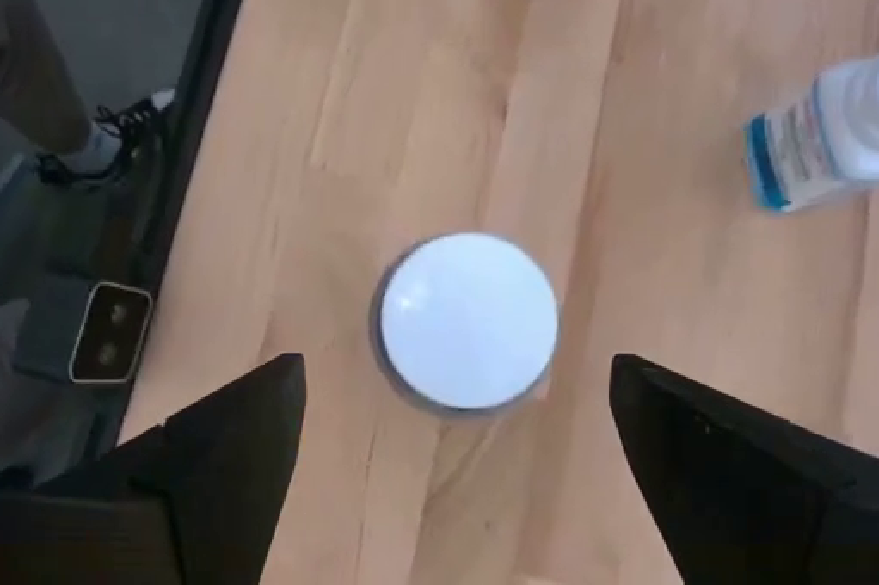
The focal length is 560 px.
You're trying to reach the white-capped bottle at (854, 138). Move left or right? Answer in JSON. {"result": "right"}
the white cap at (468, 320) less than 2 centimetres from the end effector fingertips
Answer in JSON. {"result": false}
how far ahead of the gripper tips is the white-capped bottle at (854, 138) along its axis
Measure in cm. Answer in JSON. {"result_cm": 12.1}
